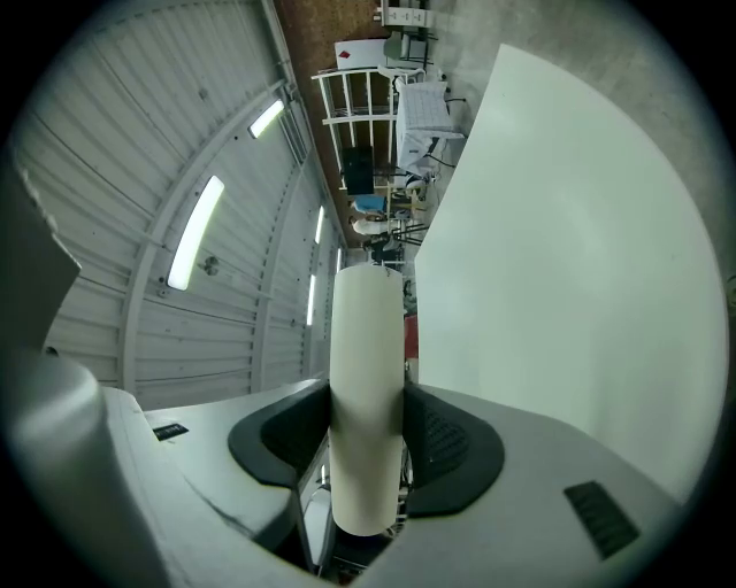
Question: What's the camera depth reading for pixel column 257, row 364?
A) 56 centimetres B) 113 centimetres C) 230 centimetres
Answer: C

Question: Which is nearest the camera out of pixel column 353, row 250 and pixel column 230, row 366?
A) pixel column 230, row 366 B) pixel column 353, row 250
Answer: A

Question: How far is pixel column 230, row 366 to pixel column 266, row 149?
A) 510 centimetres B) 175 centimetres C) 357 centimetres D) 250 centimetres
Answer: C

